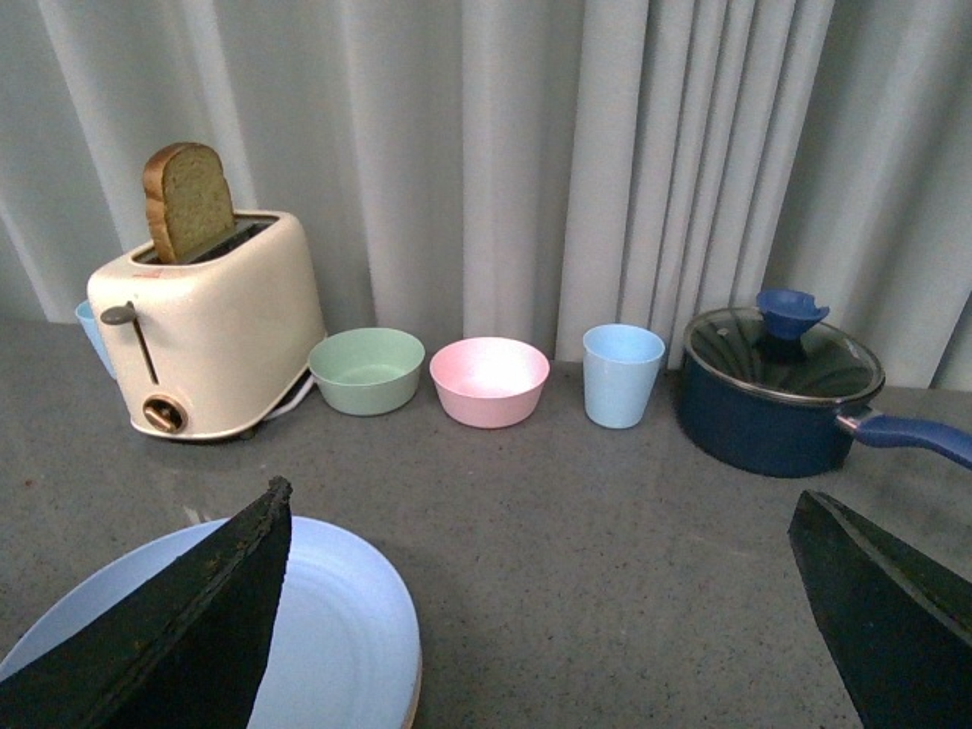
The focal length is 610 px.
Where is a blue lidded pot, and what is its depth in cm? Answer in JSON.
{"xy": [781, 389], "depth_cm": 48.0}
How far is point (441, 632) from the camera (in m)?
0.39
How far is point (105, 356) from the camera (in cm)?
60.0
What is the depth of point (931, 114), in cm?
52.3
